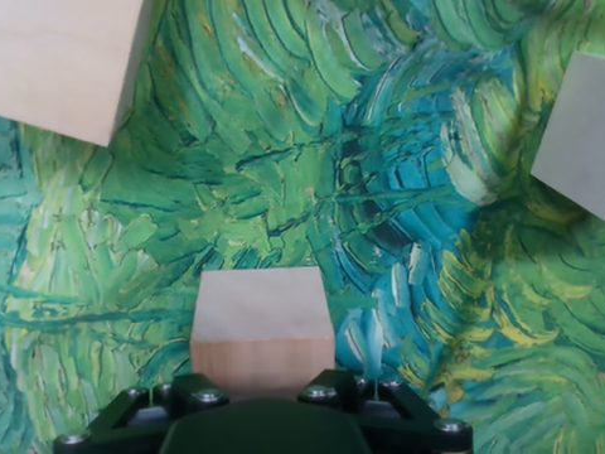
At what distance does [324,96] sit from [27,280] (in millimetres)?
161

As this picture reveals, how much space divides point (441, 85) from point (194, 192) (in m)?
0.12

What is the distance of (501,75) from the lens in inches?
9.63

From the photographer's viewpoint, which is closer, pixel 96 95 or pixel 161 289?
pixel 96 95

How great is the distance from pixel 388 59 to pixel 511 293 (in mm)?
148

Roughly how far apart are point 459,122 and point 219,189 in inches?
4.40

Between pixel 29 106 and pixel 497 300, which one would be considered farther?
pixel 497 300

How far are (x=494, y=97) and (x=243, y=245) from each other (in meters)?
0.13

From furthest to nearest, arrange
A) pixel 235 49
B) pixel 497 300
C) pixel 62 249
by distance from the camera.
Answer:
pixel 497 300 → pixel 62 249 → pixel 235 49

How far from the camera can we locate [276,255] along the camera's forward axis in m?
0.28

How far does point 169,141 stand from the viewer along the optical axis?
0.805 ft

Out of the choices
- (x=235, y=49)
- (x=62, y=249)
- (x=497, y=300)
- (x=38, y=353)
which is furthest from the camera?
(x=497, y=300)

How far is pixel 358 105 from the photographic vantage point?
252 mm

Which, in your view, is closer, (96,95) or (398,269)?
(96,95)

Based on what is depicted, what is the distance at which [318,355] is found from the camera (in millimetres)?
212

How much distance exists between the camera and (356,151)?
26.2 cm

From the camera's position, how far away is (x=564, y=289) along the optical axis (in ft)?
1.04

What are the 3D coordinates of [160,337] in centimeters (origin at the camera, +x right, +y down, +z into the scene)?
(-7.2, 5.6, 28.8)

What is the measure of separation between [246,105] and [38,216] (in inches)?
4.17

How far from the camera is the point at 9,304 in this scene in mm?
264

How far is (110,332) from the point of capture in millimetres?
282

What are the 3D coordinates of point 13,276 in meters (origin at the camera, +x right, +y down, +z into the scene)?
(-0.134, 0.023, 0.260)

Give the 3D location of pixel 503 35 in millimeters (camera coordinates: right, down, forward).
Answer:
(81, -77, 236)
